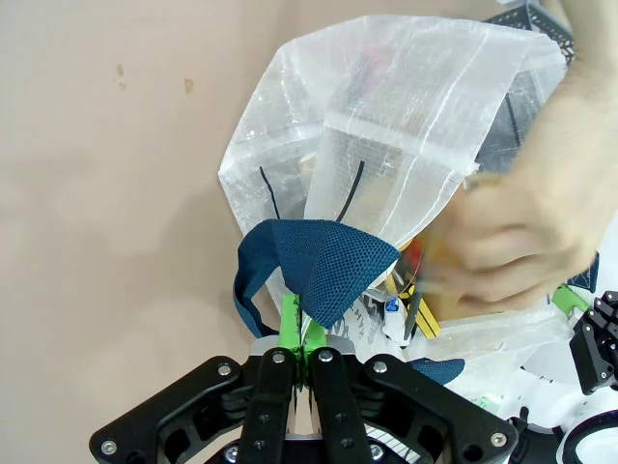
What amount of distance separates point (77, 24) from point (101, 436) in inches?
11.46

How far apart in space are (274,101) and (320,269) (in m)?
0.21

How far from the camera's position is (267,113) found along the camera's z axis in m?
0.29

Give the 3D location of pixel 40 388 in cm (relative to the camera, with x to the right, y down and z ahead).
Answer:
(-23.1, 13.0, 21.6)

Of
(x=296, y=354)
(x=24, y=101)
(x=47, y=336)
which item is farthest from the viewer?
(x=47, y=336)

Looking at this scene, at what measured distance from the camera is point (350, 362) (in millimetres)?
113

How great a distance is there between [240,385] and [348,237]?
0.211ft

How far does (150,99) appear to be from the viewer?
0.24 metres

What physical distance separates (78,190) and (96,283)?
0.07 meters

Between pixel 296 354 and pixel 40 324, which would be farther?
pixel 40 324

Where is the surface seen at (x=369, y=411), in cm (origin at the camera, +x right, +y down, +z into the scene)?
(2.0, 5.7, 10.4)

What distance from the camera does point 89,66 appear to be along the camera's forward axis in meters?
0.21

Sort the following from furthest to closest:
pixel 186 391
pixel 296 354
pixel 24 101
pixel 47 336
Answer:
1. pixel 47 336
2. pixel 24 101
3. pixel 296 354
4. pixel 186 391

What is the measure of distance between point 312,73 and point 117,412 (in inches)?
13.86

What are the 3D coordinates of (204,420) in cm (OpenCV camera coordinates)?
(-3.2, 5.7, 9.5)

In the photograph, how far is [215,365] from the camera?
0.344 feet

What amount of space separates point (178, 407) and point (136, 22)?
283mm

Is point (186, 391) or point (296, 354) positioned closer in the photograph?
point (186, 391)

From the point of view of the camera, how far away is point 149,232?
256 mm

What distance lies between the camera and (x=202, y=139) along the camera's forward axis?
267mm

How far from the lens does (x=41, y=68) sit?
193mm

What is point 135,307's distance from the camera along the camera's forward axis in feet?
0.84
